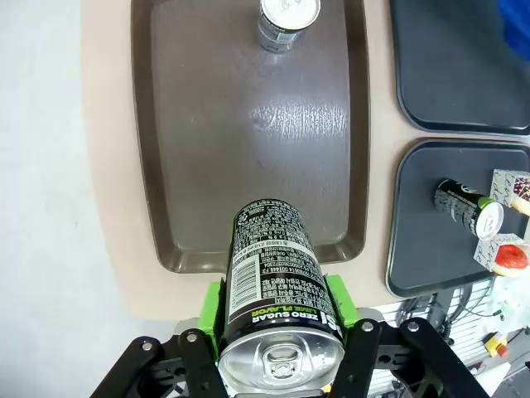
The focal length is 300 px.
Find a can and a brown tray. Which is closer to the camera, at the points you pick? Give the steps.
Can: pixel (282, 342), depth ≈ 9.9 cm
Brown tray: pixel (243, 123), depth ≈ 36.4 cm
Depths: 9.9 < 36.4
Closer to the camera: can
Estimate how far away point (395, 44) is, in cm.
33.9
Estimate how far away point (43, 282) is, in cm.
133.8
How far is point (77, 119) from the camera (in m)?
1.097
